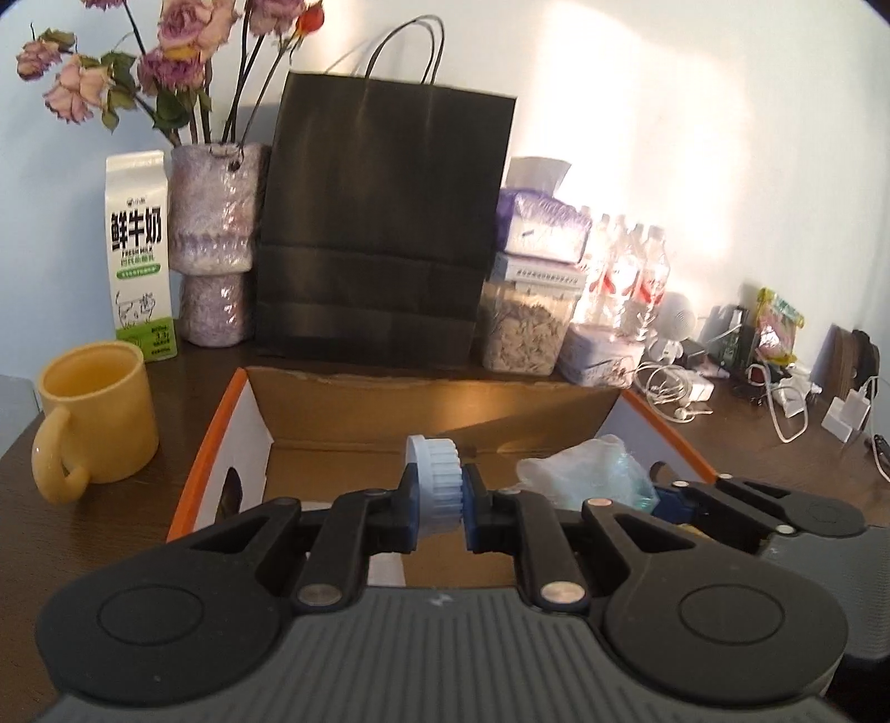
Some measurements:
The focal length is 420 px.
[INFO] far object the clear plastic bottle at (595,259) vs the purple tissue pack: the clear plastic bottle
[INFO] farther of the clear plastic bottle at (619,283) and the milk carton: the clear plastic bottle
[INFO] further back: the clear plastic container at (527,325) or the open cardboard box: the clear plastic container
